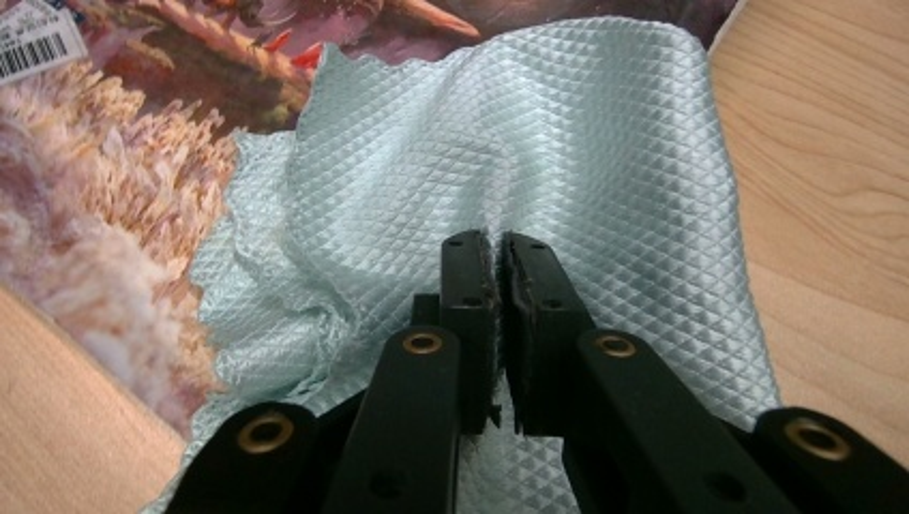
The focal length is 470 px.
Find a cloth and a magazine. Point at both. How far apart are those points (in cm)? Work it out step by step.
Cloth: pixel (579, 129), depth ~ 10.4 cm
Magazine: pixel (97, 204), depth ~ 12.1 cm
Difference in the image plane ~ 12.2 cm
Depth difference = 12.1 - 10.4 = 1.7 cm
Straight-line distance = sqrt(difference in the image plane**2 + depth difference**2) = sqrt(12.2**2 + 1.7**2) = 12.3 cm
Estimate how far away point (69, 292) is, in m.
0.113
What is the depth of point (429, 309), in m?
0.085
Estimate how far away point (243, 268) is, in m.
0.101
